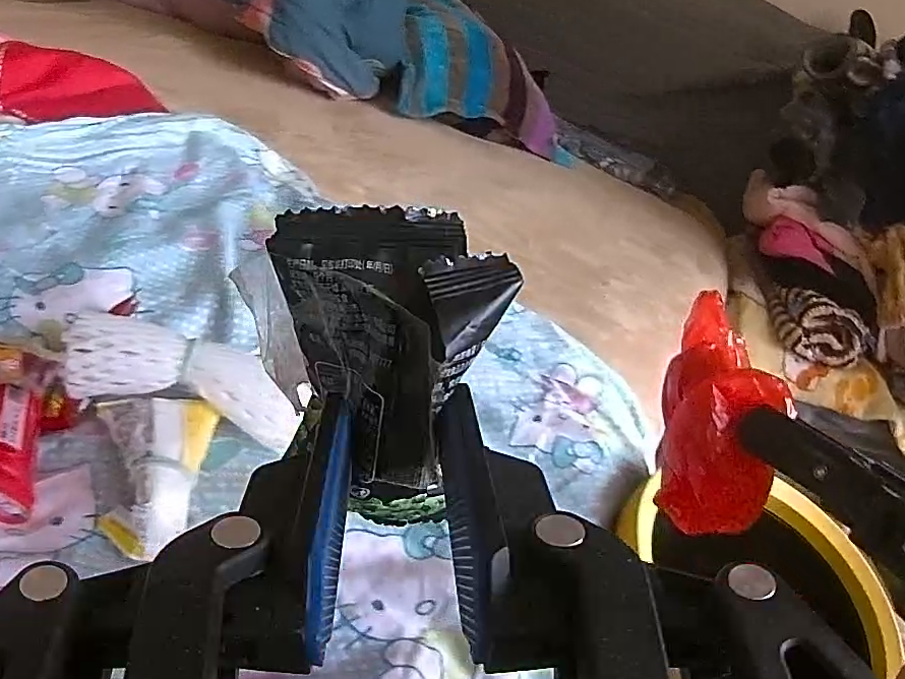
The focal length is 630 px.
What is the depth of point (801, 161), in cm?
96.0
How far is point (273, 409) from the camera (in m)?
0.306
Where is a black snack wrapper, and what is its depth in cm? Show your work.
Position in the image: (389, 304)
Endpoints: (311, 381), (497, 323)
Span in the image = √((497 − 311)² + (381 − 323)²) = 195 px
True span ≈ 3.6 cm
Depth = focal length × true span / span in the image = 630 × 3.6 / 195 = 11.6 cm
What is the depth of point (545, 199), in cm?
101.1
